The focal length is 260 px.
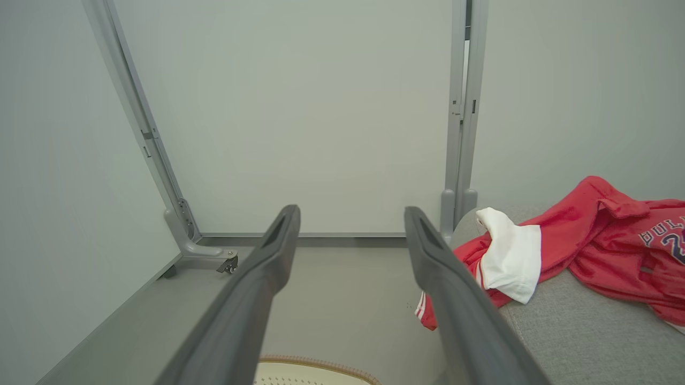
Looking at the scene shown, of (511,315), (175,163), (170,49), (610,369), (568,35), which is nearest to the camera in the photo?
(610,369)

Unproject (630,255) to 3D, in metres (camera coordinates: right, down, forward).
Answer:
(0.307, 0.067, 0.261)

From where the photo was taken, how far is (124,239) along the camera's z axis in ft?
2.374

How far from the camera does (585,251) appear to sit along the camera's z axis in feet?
0.962

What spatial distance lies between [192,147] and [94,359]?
659 millimetres

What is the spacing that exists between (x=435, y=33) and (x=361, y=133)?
1.037ft

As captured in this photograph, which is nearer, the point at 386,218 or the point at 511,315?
the point at 511,315

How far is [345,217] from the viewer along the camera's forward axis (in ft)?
2.966

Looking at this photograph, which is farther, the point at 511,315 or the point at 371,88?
the point at 371,88

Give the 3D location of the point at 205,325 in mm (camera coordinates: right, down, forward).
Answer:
(-33, 32, 62)

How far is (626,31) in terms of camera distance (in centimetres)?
56.5

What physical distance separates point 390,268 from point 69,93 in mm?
973

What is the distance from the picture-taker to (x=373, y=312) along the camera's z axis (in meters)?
0.701

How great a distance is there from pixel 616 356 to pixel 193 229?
3.760 feet

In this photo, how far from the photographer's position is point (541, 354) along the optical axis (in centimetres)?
24.3

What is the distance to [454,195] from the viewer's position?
801 millimetres

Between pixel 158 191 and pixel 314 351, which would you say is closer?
pixel 314 351

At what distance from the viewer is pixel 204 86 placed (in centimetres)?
79.0

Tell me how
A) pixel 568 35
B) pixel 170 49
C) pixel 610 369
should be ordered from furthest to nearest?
pixel 170 49
pixel 568 35
pixel 610 369

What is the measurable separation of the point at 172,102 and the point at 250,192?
0.377m

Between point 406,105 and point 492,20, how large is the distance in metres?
0.276

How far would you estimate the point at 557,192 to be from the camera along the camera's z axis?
742 millimetres

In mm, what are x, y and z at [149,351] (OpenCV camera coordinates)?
(-507, 422, 669)
